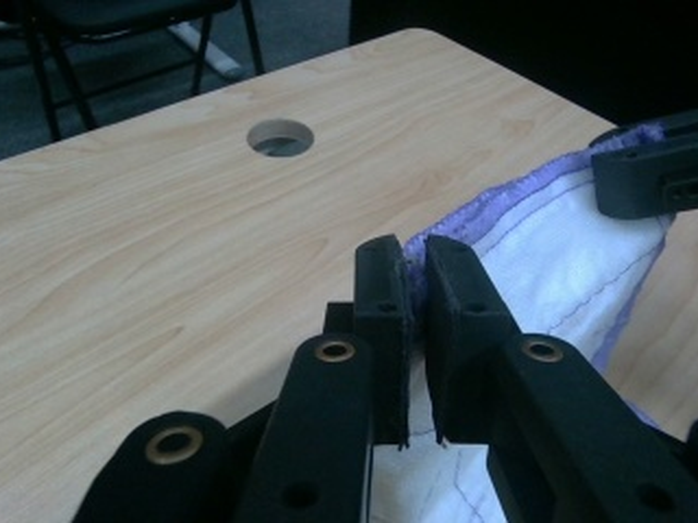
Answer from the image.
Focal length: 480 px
Need the farther of pixel x=672, y=275 and pixel x=585, y=282 from the camera. Answer: pixel x=672, y=275
Need the farther of pixel x=169, y=88 and pixel x=40, y=391 from the camera. Answer: pixel x=169, y=88
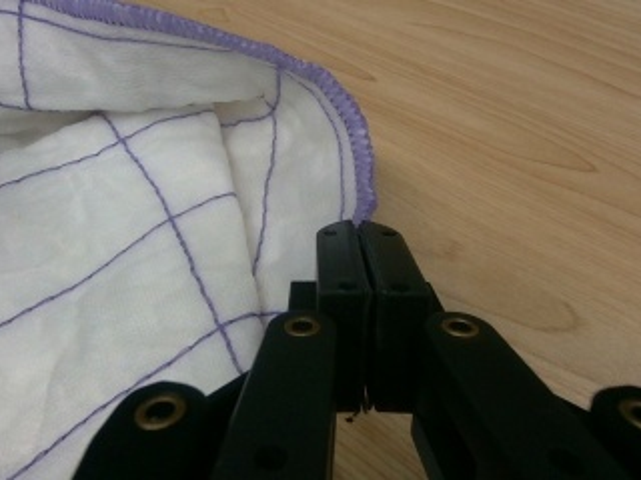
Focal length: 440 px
Need the farther of pixel x=583, y=69 and pixel x=447, y=285 from the camera. Answer: pixel x=583, y=69
Need the farther of pixel x=57, y=347 and pixel x=37, y=121 from the camera. Answer: pixel x=37, y=121
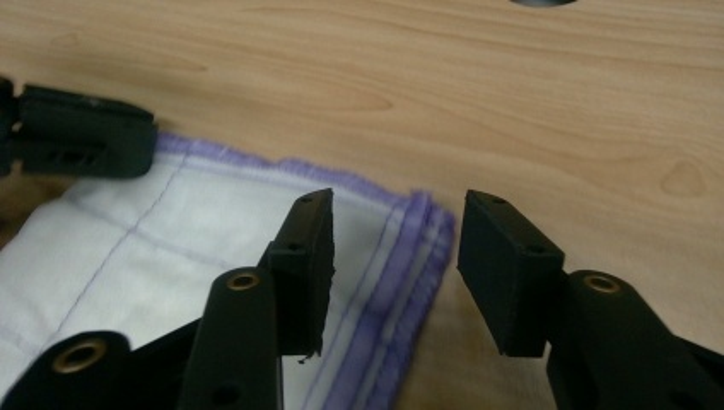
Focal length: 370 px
Need the farther of pixel x=518, y=43 and pixel x=687, y=110 from the camera. Answer: pixel x=518, y=43
Need the farther of pixel x=96, y=142 and pixel x=598, y=284 from the camera. Answer: pixel x=96, y=142
